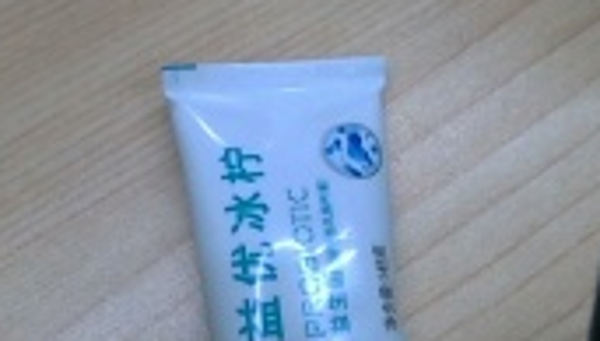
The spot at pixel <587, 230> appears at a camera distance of 16.4 centimetres.
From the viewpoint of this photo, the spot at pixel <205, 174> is 14.7 centimetres away.
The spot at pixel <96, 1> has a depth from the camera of 17.3 centimetres.
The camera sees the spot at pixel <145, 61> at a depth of 16.9 centimetres.
